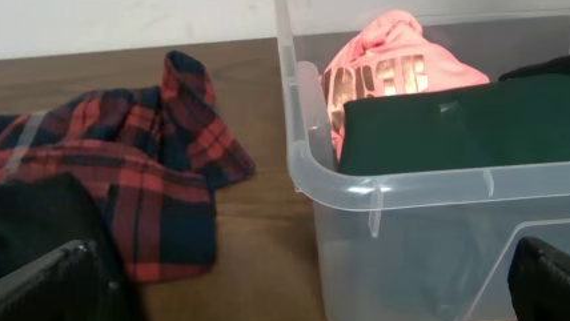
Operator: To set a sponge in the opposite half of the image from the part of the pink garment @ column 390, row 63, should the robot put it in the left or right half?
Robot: Left
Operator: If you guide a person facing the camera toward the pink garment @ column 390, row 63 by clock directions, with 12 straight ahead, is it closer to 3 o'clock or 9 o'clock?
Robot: 9 o'clock
